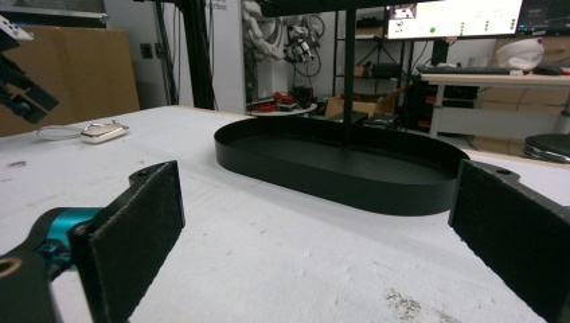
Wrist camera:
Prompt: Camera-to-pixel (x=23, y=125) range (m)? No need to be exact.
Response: 1.6 m

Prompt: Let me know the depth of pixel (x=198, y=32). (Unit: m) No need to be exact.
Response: 1.3 m

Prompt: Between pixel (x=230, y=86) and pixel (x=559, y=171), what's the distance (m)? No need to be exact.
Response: 2.5 m

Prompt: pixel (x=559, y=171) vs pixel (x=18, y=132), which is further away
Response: pixel (x=18, y=132)

